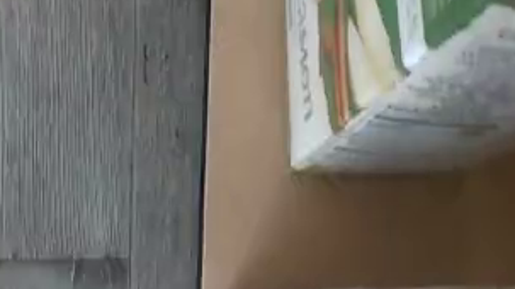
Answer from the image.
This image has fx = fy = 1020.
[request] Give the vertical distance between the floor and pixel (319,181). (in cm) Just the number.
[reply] 8.2
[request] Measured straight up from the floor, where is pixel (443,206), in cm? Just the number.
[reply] 8.3
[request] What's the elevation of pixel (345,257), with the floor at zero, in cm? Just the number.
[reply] 8.2
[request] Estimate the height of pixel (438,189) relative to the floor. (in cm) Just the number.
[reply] 8.4
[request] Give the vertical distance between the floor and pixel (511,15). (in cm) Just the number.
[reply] 27.6
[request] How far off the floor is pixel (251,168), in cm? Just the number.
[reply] 8.0
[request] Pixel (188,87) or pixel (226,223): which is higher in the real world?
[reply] pixel (226,223)
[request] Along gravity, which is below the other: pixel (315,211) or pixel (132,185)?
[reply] pixel (132,185)
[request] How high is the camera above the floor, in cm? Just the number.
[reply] 43.2
